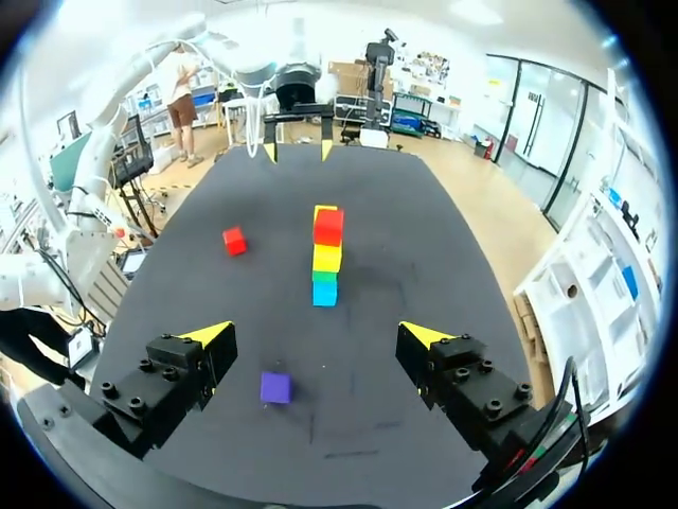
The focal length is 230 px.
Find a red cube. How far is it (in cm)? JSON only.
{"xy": [234, 239], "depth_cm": 34.1}
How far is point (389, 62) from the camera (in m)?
1.65
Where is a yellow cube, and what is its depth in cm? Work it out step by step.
Location: (325, 255)
Opposite edges: (314, 257), (340, 259)
Size in pixels = sqrt((340 - 314)**2 + (259 - 257)**2) = 26 px
Real size ~ 3.0 cm
Depth = focal length * real size / size in pixels = 230 * 3.0 / 26 = 26.5 cm
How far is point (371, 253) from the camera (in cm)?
36.9
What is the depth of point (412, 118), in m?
3.29
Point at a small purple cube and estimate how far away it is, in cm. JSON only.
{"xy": [277, 384], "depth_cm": 19.4}
